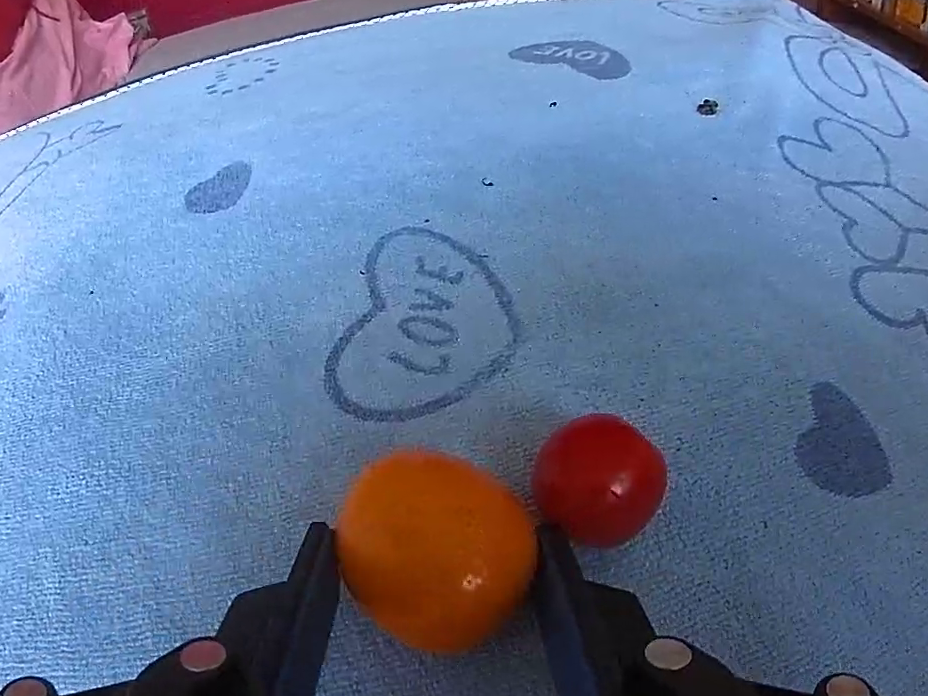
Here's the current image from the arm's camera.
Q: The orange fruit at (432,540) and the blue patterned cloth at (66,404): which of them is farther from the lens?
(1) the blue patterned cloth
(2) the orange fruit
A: (1) the blue patterned cloth
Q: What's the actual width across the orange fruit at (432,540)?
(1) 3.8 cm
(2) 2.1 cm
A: (1) 3.8 cm
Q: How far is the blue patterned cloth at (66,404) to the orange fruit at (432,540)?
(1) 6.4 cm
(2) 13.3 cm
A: (2) 13.3 cm
